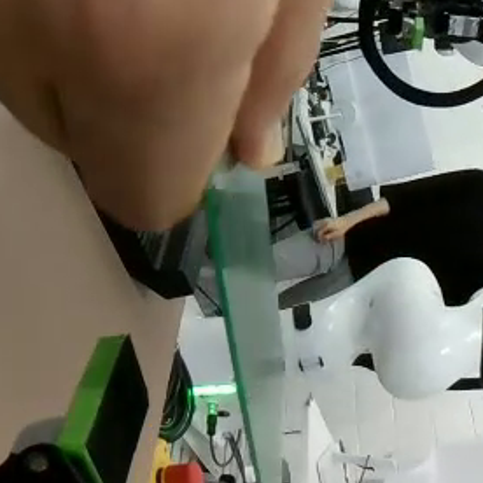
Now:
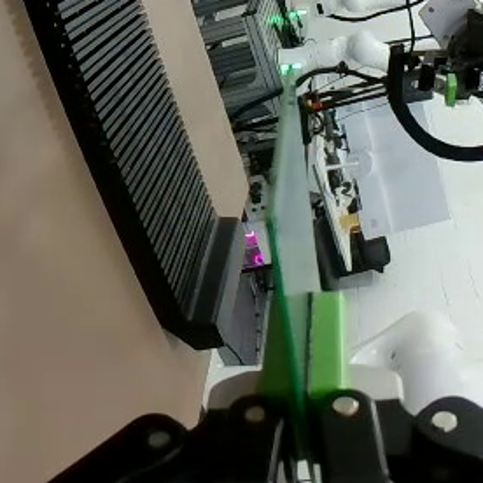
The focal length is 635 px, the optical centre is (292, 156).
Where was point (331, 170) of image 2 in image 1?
[315, 122]
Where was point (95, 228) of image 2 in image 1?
[58, 178]
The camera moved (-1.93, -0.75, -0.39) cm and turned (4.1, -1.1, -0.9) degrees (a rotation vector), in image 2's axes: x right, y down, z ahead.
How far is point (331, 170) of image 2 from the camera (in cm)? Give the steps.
Same point in image 1: (315, 122)
Lens distortion: small
With the camera's turn undone = (315, 122) rotated by (-4.1, 1.1, 0.9) degrees = (327, 168)
Parallax in x = 327 - 331 = -4 px, too small to triangulate
Depth ~ 260.2 cm
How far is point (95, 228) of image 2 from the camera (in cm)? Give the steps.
Same point in image 1: (58, 178)
Lens distortion: too large to triangulate
Depth ~ 45.1 cm
